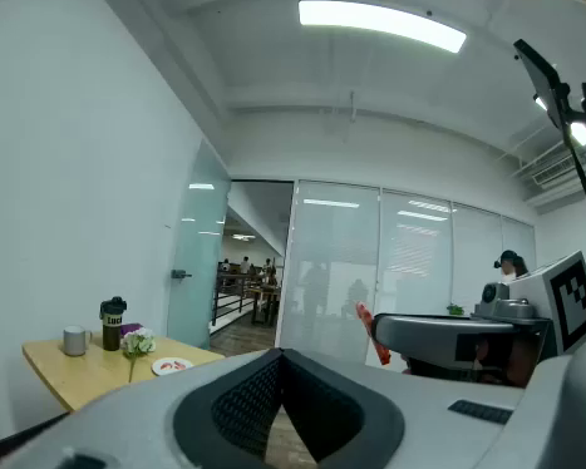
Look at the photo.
How much farther from the camera is pixel 236,335 than pixel 388,294 in m? A rough figure will do. -> 0.7 metres
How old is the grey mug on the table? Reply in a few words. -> Can't tell from the photo.
Measured from the camera, is pixel 267,243 farther than the plate near 172,366? Write 1 for yes and 0 for no. -> 1
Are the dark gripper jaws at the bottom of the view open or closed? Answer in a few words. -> Open, with a gap between them.
Which lies at the greater depth: pixel 131,248 or pixel 449,281? -> Pixel 449,281
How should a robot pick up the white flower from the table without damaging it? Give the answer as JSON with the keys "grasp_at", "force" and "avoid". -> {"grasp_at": "the stem", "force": "gentle", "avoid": "squeezing the petals"}
Let me know whether pixel 395,193 is farther from the camera than 1 metre. Write 1 for yes and 0 for no. -> 1
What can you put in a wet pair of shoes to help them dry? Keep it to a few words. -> Crumpled newspaper.
